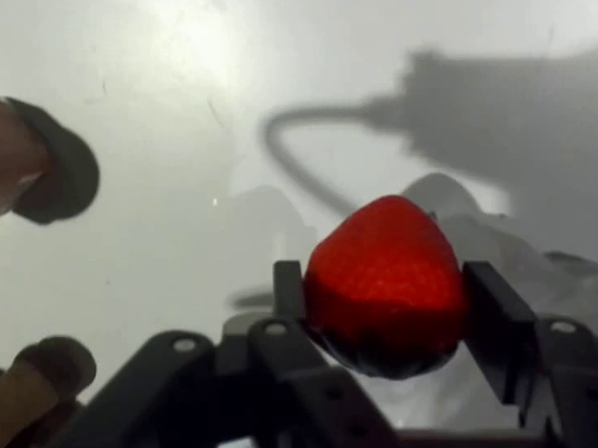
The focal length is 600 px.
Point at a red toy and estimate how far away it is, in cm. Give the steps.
Pixel: (386, 277)
Edges: (331, 233), (448, 361)
Apparent size = √((448 - 331)² + (361 - 233)²) = 173 px
Actual size ≈ 4.4 cm
Depth = focal length × actual size / apparent size = 600 × 4.4 / 173 = 15.3 cm
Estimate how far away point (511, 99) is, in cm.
25.5
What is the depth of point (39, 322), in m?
0.302
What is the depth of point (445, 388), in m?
0.278
